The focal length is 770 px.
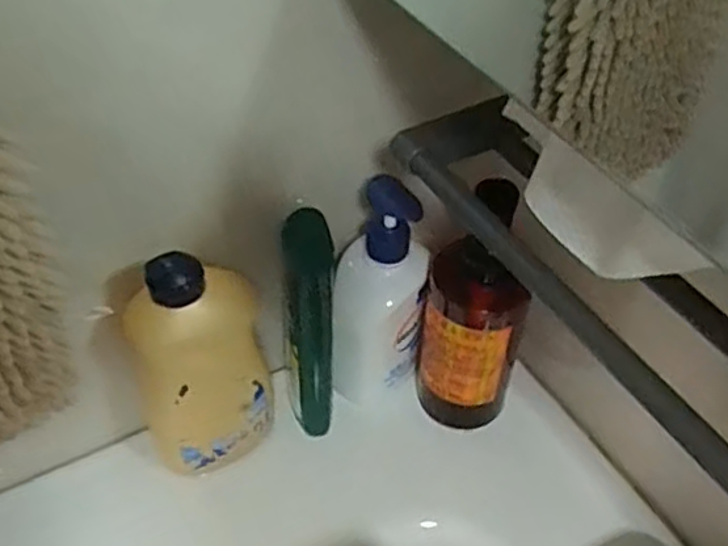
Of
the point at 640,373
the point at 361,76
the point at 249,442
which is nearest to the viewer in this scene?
the point at 640,373

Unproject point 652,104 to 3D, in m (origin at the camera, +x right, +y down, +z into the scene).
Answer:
(0.223, -0.130, 0.580)

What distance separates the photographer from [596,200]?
327mm

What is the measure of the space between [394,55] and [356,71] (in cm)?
2.9

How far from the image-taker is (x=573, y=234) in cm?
33.7

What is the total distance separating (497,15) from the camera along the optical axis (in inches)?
23.22

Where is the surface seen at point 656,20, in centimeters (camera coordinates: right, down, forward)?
(20.2, -17.4, 51.9)

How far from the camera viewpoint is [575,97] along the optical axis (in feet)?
1.790

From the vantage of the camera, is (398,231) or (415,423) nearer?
(398,231)

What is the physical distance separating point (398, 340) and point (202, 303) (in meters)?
0.162

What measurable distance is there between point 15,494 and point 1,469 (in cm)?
2.1

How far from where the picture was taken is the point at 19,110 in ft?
1.469

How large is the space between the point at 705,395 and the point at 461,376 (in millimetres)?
167

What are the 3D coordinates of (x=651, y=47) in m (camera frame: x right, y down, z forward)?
(0.205, -0.160, 0.536)

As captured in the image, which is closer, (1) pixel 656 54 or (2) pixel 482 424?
(1) pixel 656 54

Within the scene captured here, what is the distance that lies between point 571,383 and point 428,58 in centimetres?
28.6

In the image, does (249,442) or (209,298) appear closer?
(209,298)

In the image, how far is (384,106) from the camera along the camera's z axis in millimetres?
541

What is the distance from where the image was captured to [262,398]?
1.872ft

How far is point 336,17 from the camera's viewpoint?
0.478m

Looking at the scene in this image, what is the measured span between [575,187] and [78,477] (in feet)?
1.429

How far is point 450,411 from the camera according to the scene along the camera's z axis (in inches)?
24.03

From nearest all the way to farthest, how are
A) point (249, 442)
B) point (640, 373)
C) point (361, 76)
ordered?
point (640, 373) < point (361, 76) < point (249, 442)
